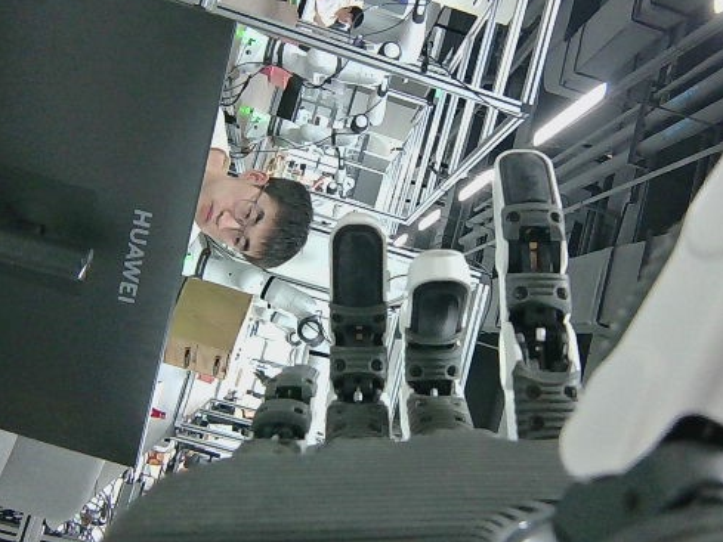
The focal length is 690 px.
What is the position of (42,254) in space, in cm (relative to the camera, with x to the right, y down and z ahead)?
(-31.0, -1.6, 67.4)

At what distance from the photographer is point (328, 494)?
0.345 feet

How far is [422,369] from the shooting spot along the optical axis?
217mm

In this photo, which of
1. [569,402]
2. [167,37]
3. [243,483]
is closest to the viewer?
[243,483]

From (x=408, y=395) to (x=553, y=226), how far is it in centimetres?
7.0

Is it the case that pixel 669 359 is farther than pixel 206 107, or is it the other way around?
pixel 206 107

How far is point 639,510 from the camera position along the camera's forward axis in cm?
8.2

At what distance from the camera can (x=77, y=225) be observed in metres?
0.74

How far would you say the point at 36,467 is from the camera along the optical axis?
1.99 m

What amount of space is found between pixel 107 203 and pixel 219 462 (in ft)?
2.21

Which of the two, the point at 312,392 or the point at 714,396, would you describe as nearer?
the point at 714,396

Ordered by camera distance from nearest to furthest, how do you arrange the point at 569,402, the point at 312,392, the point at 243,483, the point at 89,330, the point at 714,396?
the point at 714,396, the point at 243,483, the point at 569,402, the point at 312,392, the point at 89,330

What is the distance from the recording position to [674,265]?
0.310 feet

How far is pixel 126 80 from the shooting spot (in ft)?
2.30

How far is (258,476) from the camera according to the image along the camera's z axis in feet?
0.36

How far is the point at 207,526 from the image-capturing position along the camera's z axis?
99 millimetres

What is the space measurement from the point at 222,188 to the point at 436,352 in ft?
4.37

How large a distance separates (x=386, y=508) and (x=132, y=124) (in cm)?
68.2

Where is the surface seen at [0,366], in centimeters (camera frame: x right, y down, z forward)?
(-41.9, 11.2, 80.8)

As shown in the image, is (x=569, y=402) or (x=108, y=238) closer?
(x=569, y=402)

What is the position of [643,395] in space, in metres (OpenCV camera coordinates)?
(0.038, 0.017, 0.092)

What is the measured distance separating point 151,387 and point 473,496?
0.75m

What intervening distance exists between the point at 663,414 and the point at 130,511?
0.253 feet
